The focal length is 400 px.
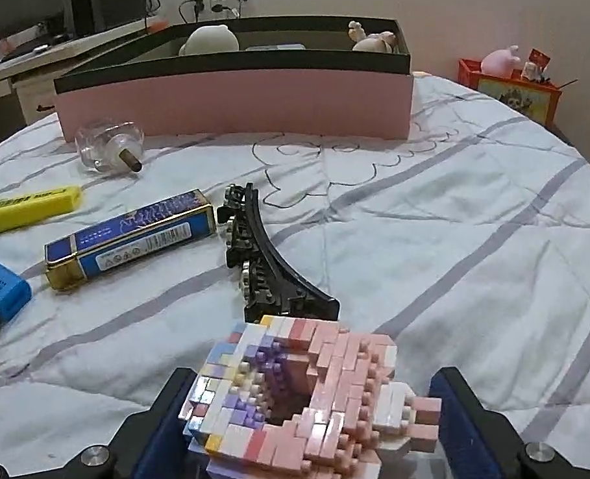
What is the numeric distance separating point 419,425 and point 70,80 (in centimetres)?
32.4

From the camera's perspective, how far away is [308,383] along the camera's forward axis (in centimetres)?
9.8

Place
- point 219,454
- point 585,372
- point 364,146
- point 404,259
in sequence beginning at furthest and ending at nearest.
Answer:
point 364,146, point 404,259, point 585,372, point 219,454

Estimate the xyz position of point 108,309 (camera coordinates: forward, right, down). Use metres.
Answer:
(0.139, -0.071, 0.025)

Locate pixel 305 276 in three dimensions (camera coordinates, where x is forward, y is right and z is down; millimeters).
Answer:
(147, 4, 14)

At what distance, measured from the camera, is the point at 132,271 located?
157 mm

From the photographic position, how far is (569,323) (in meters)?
0.12

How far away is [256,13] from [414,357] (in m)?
1.44

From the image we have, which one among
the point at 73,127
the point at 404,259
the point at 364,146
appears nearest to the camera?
the point at 404,259

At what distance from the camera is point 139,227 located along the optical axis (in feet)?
0.53

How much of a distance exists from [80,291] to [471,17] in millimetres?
1412

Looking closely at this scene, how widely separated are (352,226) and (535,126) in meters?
0.22

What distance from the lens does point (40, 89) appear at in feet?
3.23

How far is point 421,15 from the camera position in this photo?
115.0cm

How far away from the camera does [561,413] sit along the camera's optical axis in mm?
90

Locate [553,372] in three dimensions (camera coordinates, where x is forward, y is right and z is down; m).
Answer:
(0.101, 0.081, 0.040)

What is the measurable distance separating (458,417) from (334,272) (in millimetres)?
76

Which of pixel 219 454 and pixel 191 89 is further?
pixel 191 89

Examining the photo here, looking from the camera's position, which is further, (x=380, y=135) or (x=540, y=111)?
(x=540, y=111)

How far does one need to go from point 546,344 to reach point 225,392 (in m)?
0.10

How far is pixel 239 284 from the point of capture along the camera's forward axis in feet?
0.47

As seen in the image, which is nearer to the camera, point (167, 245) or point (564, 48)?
point (167, 245)

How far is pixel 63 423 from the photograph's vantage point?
98 mm
